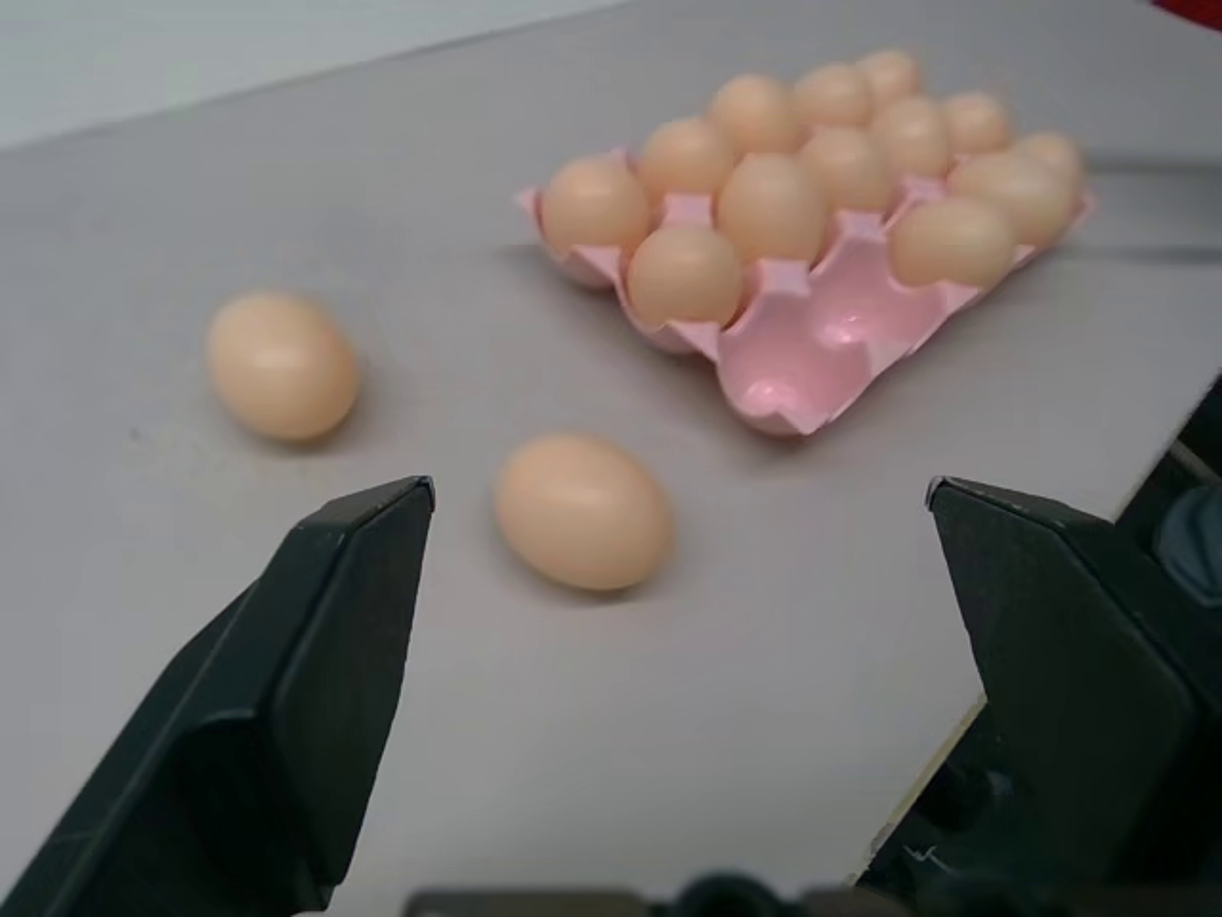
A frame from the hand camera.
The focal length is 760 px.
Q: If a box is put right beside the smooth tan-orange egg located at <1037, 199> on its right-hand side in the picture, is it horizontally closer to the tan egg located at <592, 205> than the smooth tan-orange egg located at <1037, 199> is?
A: no
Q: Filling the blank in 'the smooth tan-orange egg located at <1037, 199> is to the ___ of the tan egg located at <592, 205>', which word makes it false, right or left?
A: left
